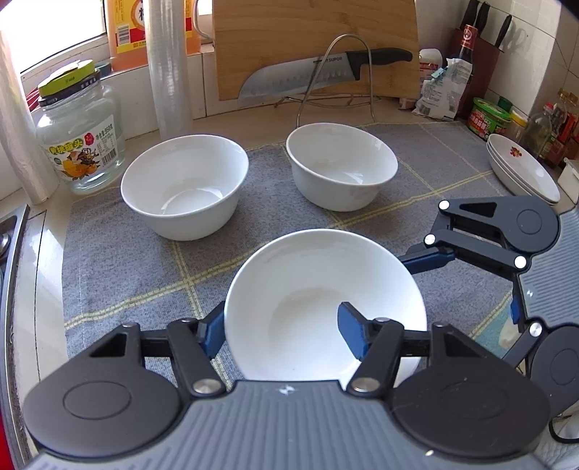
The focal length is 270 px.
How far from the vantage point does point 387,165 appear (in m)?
0.250

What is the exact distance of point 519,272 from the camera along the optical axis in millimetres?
106

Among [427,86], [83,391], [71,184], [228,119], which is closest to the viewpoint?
[83,391]

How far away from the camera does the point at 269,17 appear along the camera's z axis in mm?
260

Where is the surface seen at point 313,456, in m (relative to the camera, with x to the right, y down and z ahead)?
(0.005, 0.037, 0.037)

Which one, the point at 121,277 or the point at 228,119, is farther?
the point at 228,119

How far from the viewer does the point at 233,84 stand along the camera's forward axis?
0.294 meters

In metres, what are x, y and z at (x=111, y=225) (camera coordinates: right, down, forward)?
(-0.176, -0.018, 0.231)

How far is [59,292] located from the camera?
0.179 metres

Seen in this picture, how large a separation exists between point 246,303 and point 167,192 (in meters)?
0.154

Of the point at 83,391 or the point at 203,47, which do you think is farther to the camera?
the point at 203,47

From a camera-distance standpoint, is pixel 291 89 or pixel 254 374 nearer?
pixel 254 374

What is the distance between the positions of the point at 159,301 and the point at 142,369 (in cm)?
14.0

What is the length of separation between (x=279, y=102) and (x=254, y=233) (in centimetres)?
29.0

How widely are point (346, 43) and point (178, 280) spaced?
377 mm

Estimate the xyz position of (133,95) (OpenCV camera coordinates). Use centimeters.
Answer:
(-21.6, -20.7, 29.5)

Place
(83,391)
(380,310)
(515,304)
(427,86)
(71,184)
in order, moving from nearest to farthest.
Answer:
(83,391) < (515,304) < (380,310) < (71,184) < (427,86)

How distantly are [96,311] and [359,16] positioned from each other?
0.495 m

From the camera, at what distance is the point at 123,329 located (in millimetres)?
87

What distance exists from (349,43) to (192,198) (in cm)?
31.3

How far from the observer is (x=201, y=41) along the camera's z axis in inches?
12.76

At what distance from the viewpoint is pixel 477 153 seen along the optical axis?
15.90 inches

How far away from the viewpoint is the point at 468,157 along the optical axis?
1.263 ft
